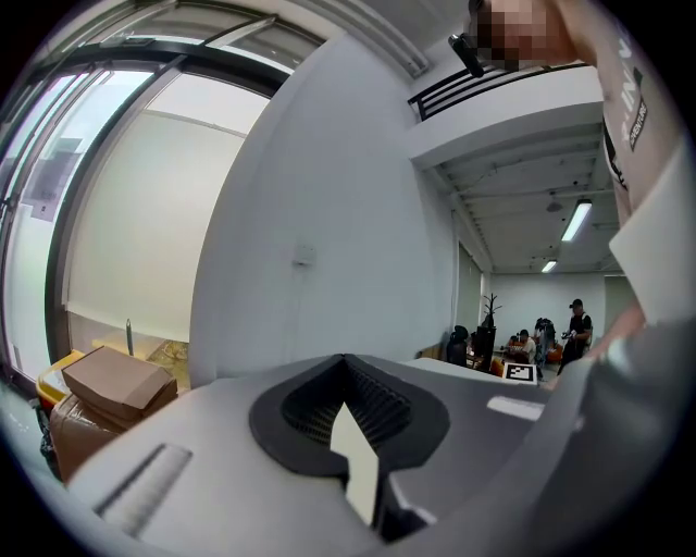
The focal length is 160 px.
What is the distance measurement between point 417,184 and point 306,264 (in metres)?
1.36

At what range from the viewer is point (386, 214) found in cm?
104.1

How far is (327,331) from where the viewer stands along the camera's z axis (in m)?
0.74

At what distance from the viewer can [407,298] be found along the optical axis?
45.52 inches

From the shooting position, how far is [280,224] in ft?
2.04

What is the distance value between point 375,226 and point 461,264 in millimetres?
2776

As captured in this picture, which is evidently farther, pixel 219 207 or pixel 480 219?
pixel 480 219

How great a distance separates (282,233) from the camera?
0.63 meters

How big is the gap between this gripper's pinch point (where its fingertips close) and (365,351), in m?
0.87

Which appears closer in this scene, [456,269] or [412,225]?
[412,225]

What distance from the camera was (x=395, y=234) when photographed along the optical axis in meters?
1.09

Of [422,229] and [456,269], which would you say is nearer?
[422,229]

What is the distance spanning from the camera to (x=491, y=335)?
265.4 centimetres

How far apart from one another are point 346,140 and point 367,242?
2.179 ft

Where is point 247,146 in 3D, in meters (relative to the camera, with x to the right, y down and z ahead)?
(-0.417, -0.546, 0.508)

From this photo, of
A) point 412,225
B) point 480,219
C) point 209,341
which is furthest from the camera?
point 480,219

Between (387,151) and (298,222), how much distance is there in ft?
3.40

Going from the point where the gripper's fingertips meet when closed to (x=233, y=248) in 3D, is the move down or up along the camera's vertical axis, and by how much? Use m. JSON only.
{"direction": "up", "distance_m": 0.157}

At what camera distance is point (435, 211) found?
160.7 cm

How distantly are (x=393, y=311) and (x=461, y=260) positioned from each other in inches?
106.36

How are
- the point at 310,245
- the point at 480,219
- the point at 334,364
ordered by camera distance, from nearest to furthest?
the point at 334,364 → the point at 310,245 → the point at 480,219

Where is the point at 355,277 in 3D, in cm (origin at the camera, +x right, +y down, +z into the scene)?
(3.7, 0.2, 85.4)

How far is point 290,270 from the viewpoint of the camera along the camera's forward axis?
64.8cm

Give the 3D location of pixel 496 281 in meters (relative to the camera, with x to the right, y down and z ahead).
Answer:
(4.930, 0.124, 4.350)

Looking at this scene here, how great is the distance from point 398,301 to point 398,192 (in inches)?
32.74

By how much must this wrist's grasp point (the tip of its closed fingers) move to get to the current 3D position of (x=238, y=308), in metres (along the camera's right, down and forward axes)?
(-0.400, 0.058, 0.411)

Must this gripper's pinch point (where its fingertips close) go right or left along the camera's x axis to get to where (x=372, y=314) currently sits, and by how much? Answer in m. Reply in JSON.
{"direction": "right", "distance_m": 0.133}
